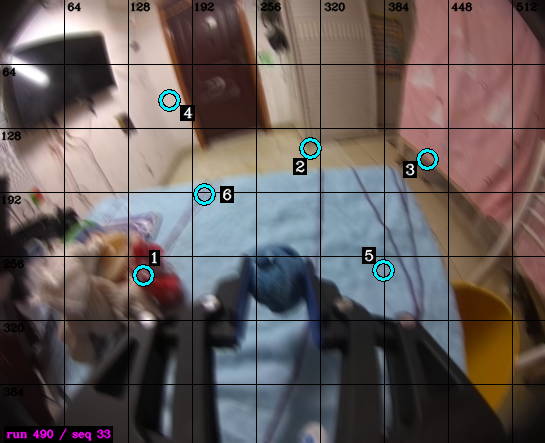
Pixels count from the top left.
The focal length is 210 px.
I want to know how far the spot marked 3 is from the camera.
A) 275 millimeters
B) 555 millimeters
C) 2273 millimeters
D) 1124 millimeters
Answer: D
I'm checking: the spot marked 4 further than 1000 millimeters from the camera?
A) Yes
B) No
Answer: A
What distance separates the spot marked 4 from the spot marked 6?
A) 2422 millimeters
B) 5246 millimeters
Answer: A
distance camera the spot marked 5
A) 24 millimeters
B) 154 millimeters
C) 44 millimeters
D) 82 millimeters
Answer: B
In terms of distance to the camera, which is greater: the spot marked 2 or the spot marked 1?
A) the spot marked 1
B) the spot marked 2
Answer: B
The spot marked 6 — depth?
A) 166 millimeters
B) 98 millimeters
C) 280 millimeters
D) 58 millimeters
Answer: C
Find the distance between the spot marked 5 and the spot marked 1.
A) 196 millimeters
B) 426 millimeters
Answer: A
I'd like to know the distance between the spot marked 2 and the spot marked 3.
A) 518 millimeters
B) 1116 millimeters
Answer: B
